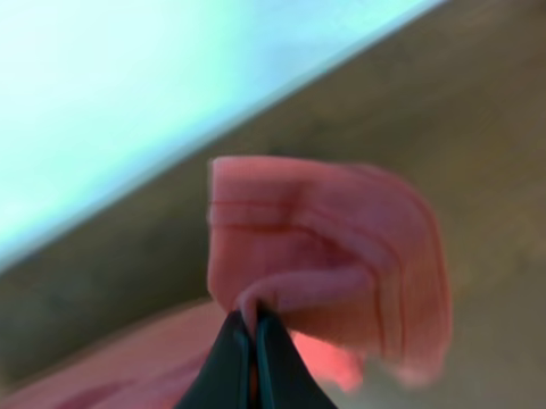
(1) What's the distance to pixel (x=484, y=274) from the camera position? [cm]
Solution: It's about 41.6 centimetres away.
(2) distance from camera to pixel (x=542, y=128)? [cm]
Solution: The depth is 44.0 centimetres.
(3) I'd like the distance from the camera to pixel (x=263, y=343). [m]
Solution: Around 0.073 metres.
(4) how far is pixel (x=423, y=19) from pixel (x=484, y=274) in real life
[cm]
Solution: I'd say 34.8 centimetres.
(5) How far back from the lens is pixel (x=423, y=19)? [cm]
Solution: 51.9 centimetres, roughly.
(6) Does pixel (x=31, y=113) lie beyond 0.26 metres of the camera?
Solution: Yep.
